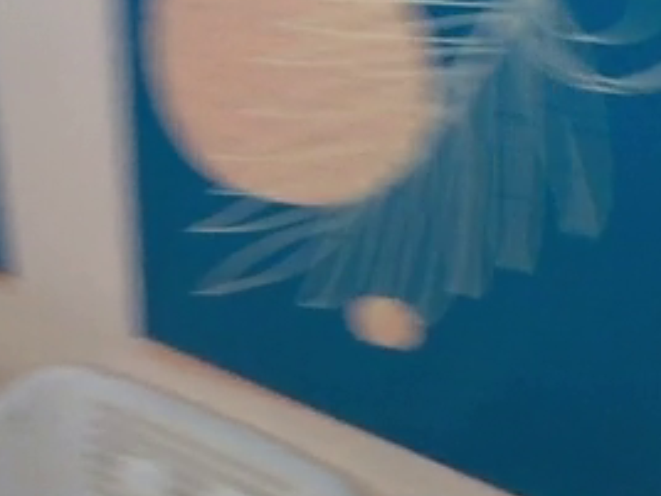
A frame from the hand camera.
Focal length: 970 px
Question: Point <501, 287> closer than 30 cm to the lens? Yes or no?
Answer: No

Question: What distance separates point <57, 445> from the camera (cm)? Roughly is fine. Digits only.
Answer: 69

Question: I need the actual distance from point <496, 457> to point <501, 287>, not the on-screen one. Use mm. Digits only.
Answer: 113

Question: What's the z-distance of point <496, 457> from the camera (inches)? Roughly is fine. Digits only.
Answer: 23

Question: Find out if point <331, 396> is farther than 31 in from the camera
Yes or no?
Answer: No

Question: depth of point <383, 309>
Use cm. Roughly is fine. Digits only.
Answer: 57

